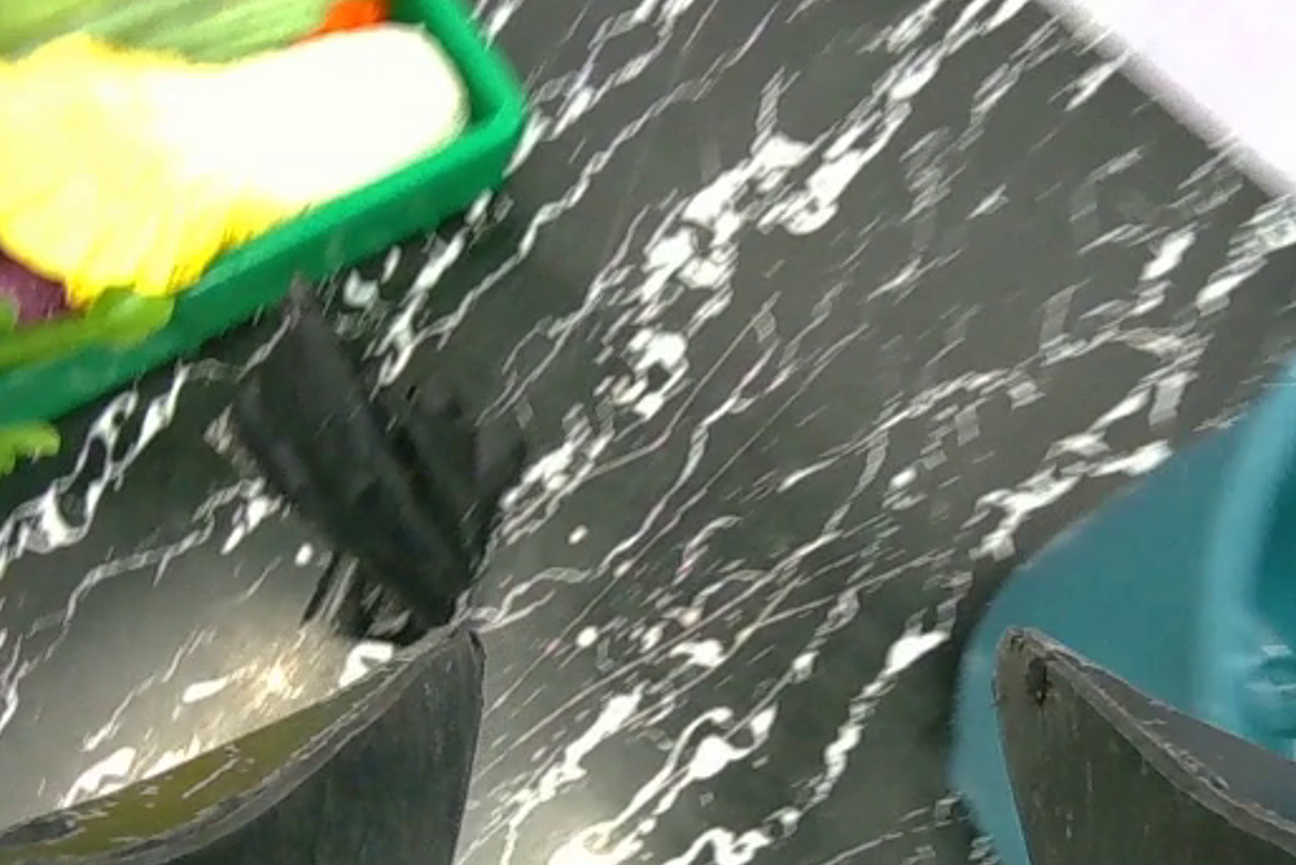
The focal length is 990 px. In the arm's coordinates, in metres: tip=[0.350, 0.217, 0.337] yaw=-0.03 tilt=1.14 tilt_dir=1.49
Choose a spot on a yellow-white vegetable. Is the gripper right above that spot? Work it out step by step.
Yellow-white vegetable: pixel (114, 165)
Where the gripper would land: (677, 753)
Error right in the image ≈ -0.228 m
Error up in the image ≈ 0.218 m
Image right, in the arm's axes = (cos(yaw), sin(yaw)) = (cos(-0.03), sin(-0.03)) = (1.000, -0.030)
Image up, in the arm's axes = (-sin(yaw), cos(yaw)) = (0.030, 1.000)
Move = error right × image right + error up × image up = -0.228 × (1.000, -0.030) + 0.218 × (0.030, 1.000) = (-0.221, 0.225) m
Goal = tip + move = (0.350, 0.217) + (-0.221, 0.225) = (0.129, 0.442) m
Length of the move = √((-0.221)² + 0.225²) = 0.315 m
Lined up (within 0.02 m)? 0.315 ≥ 0.02, so no
